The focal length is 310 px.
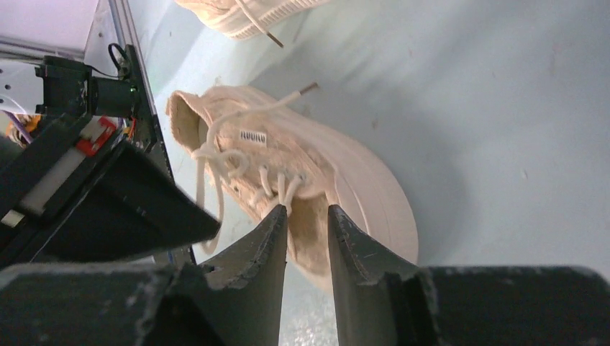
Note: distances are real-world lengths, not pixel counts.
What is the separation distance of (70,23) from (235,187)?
29.12 inches

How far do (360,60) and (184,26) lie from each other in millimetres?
298

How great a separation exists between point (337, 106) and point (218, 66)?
0.187 meters

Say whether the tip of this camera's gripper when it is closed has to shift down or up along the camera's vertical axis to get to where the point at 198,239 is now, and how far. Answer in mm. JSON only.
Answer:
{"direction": "down", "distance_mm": 22}

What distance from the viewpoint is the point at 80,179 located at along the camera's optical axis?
0.422ft

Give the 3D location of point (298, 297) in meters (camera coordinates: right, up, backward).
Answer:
(-0.009, -0.117, -0.293)

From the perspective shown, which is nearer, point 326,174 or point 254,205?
point 326,174

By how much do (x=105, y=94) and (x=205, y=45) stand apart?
0.208 meters

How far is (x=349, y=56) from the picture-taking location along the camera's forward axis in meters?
0.244

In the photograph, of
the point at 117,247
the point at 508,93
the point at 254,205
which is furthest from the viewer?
the point at 254,205

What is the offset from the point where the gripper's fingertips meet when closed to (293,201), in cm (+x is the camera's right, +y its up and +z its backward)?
(-1.0, -0.3, -7.7)

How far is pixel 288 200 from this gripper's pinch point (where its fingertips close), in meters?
0.067

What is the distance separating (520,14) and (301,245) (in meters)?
0.194

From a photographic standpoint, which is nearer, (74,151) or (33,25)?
(74,151)

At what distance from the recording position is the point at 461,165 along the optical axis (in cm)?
19.1

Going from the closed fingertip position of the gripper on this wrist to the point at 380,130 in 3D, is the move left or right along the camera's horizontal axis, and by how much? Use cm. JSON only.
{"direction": "right", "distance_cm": 5.5}

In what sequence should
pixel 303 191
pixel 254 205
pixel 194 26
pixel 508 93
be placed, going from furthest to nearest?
pixel 194 26, pixel 254 205, pixel 303 191, pixel 508 93

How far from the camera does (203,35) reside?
387 millimetres

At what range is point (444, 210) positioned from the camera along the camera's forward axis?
199 mm

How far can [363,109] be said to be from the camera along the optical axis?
0.777 feet

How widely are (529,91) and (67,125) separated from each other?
22.5 centimetres

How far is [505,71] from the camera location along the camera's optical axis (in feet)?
0.569

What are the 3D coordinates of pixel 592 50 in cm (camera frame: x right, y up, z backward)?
(13.9, 6.0, -14.9)

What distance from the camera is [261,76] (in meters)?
0.315

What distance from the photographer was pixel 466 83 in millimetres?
187

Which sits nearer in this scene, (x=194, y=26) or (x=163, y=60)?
(x=194, y=26)

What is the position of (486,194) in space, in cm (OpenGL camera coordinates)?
(10.6, -1.3, -18.3)
